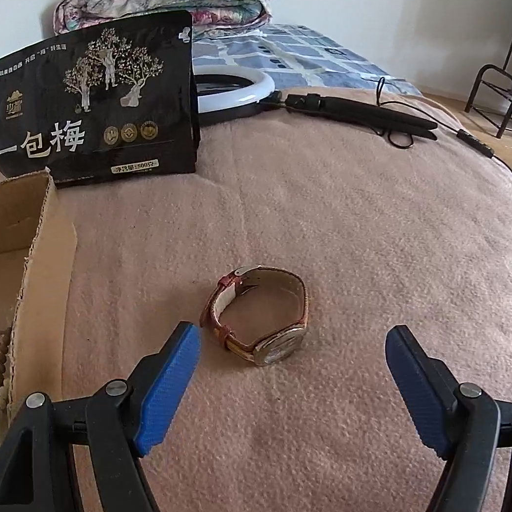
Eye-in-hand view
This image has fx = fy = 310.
Operator: If the clothes rack at (508, 92) were pushed to the left in the image, would it end up nearer the photo's centre?
Robot: Yes
Operator: If this picture were projected onto a screen, which side would the clothes rack at (508, 92) be on for the audience in front: left or right?
Robot: Right
